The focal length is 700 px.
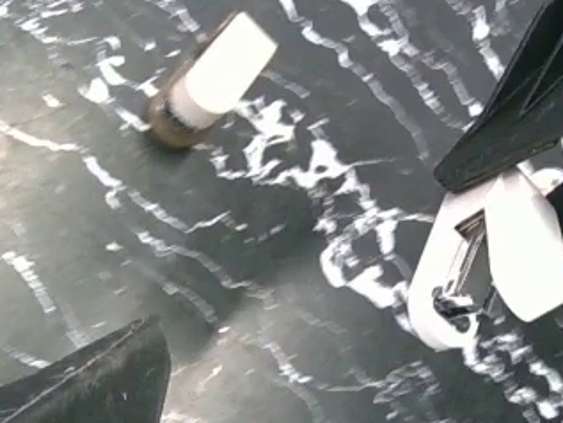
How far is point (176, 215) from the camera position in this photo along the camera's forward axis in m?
0.313

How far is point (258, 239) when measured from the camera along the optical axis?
0.331 metres

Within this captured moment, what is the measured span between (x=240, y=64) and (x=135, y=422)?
0.197 m

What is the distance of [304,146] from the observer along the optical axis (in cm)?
35.4

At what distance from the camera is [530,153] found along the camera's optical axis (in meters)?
0.215

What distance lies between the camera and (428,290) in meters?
0.220

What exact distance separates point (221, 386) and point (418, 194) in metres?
0.156

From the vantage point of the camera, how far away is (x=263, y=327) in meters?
0.322

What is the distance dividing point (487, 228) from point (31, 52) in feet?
0.646

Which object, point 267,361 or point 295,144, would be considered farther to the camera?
point 295,144

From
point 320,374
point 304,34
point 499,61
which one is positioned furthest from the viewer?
point 499,61

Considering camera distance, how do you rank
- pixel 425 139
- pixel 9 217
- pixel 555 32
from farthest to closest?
pixel 425 139
pixel 9 217
pixel 555 32

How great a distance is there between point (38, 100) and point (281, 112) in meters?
0.112

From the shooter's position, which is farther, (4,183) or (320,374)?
(320,374)

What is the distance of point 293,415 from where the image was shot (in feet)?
1.051

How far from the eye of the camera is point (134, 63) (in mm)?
319

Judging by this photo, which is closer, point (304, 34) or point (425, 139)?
point (304, 34)

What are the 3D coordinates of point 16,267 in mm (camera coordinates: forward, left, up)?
(278, 99, -22)

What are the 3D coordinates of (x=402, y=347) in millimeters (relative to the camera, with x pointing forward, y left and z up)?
(359, -63, -71)

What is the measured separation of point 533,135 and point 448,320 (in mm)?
64

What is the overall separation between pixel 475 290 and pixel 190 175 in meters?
0.149

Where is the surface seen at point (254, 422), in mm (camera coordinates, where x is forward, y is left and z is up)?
(310, 12, -94)

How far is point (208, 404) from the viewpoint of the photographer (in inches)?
11.88
